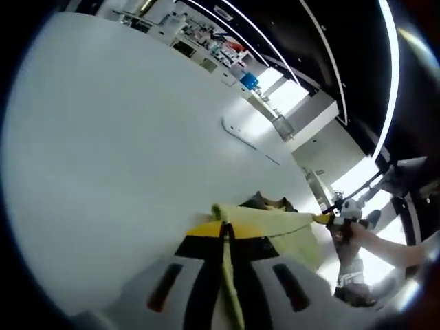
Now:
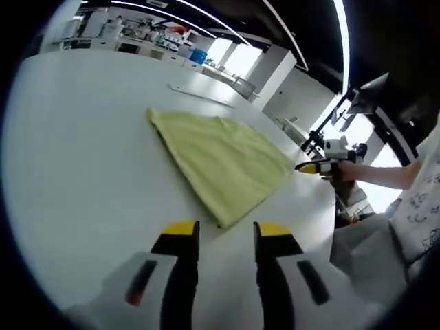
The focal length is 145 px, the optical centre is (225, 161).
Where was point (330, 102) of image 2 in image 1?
[358, 162]
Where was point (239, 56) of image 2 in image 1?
[285, 92]
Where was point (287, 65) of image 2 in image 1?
[328, 115]
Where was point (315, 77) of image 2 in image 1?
[351, 133]
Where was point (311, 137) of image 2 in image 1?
[336, 205]
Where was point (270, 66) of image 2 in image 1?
[313, 111]
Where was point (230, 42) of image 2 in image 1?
[281, 75]
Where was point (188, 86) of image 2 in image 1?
[242, 129]
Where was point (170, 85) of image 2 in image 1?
[224, 121]
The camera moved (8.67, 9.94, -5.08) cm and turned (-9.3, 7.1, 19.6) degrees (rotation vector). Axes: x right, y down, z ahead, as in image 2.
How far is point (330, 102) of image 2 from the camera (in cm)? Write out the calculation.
Same point in image 1: (358, 162)
Lens distortion: too large to triangulate
Estimated depth ≈ 359.6 cm
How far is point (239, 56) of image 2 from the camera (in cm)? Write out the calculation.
Same point in image 1: (285, 92)
Lens distortion: too large to triangulate
Estimated depth ≈ 489.2 cm
